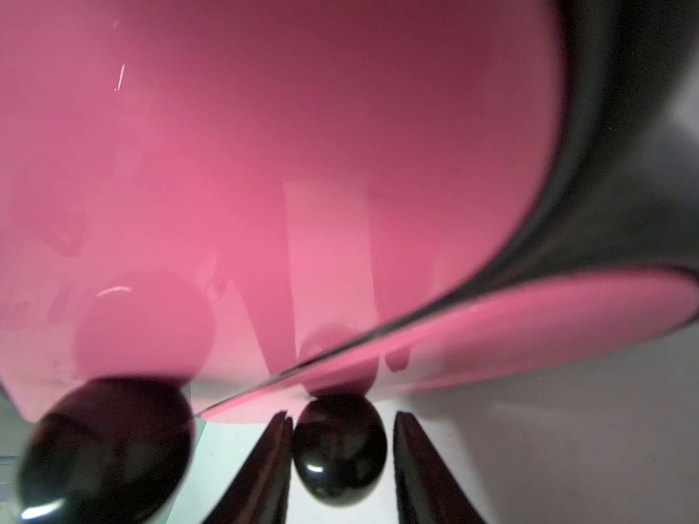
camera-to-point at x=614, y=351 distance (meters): 0.077
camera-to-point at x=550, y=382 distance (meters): 0.086
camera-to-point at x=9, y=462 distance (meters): 0.299
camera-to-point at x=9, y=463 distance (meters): 0.299
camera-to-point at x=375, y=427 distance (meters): 0.090
